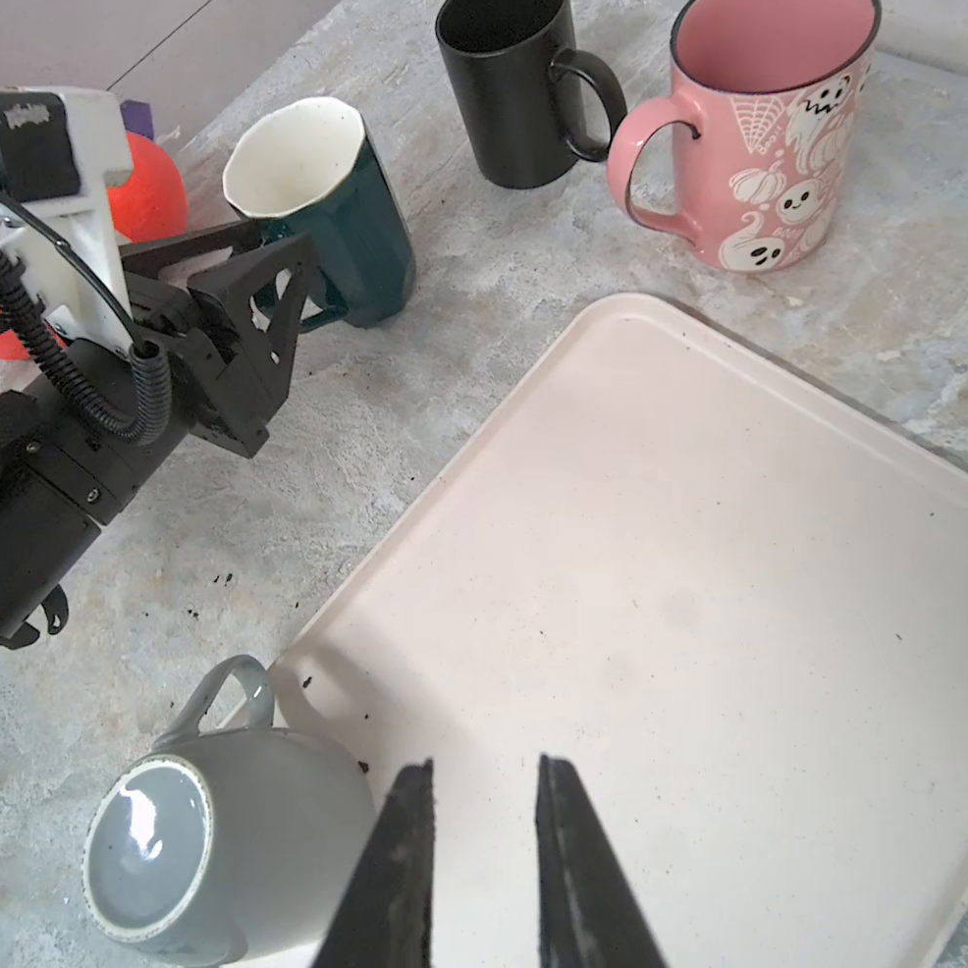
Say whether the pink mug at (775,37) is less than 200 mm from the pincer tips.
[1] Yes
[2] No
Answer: [2] No
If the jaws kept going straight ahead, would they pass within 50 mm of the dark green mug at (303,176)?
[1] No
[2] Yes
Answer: [1] No
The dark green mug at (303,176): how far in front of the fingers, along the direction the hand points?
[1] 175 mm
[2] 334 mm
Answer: [2] 334 mm
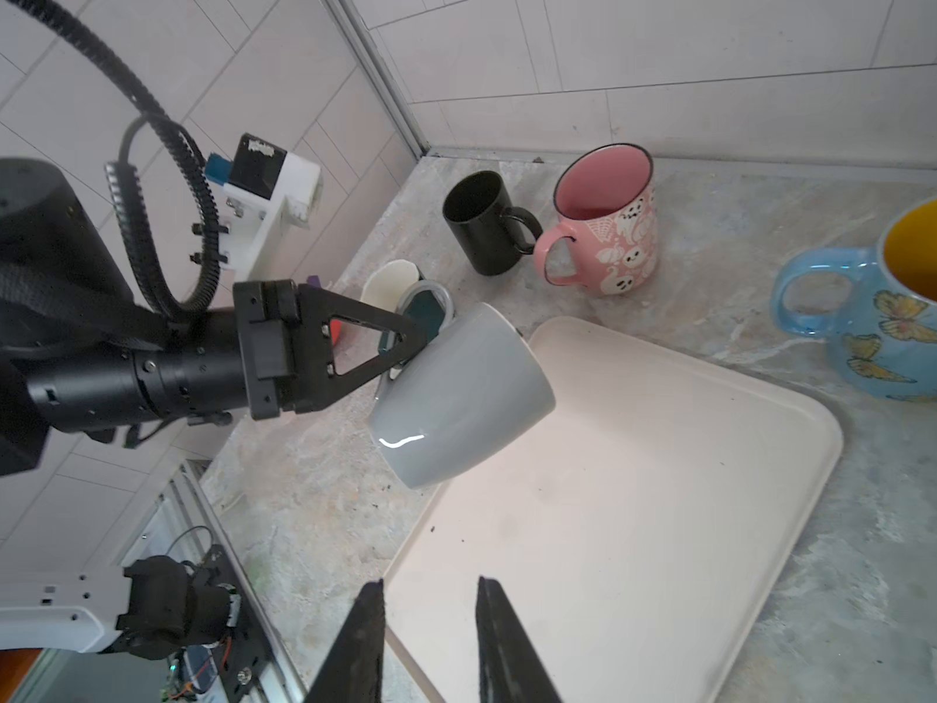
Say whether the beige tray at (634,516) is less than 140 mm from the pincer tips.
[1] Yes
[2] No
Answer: [2] No
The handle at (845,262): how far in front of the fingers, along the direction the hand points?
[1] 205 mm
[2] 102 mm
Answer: [1] 205 mm
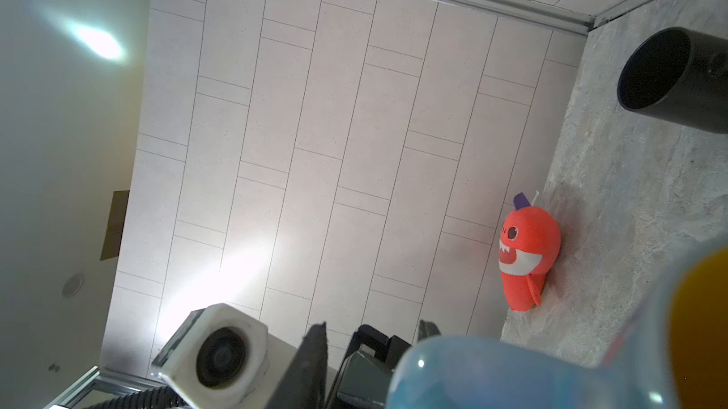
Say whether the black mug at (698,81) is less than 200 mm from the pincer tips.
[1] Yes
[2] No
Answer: [2] No
